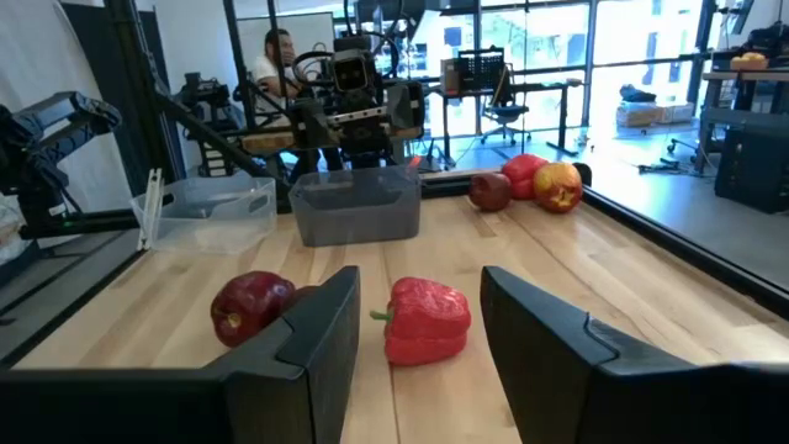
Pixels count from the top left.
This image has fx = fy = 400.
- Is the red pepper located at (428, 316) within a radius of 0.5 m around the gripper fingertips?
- Yes
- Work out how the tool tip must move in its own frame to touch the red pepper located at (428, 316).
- Right: 0.018 m, down: 0.133 m and forward: 0.187 m
